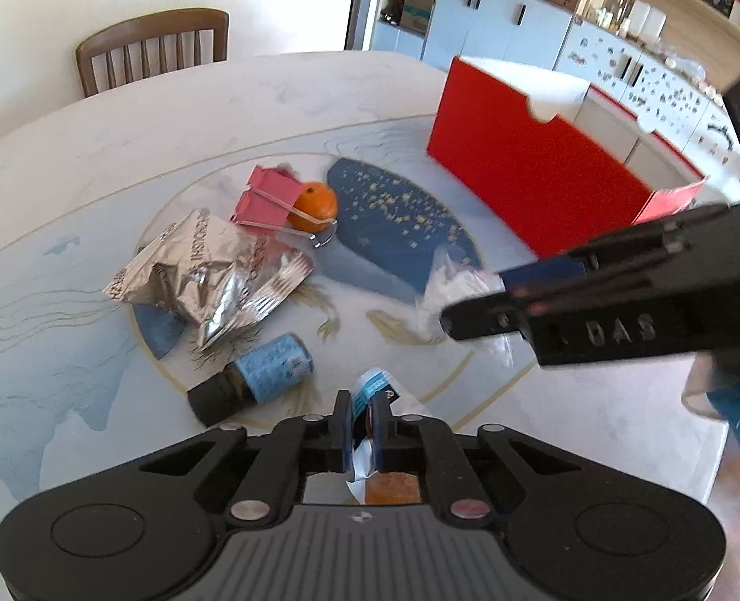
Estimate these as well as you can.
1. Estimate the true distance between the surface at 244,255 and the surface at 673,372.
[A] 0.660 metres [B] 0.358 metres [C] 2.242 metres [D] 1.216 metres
B
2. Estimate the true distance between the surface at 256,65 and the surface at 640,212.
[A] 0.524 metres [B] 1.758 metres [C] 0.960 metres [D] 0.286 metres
A
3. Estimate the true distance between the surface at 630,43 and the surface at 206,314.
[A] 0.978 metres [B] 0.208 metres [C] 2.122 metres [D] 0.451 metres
C
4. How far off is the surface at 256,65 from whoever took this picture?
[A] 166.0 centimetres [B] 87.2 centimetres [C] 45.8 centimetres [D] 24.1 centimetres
C
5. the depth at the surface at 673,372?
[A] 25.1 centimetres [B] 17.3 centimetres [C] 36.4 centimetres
A
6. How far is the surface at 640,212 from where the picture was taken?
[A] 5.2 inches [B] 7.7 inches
B
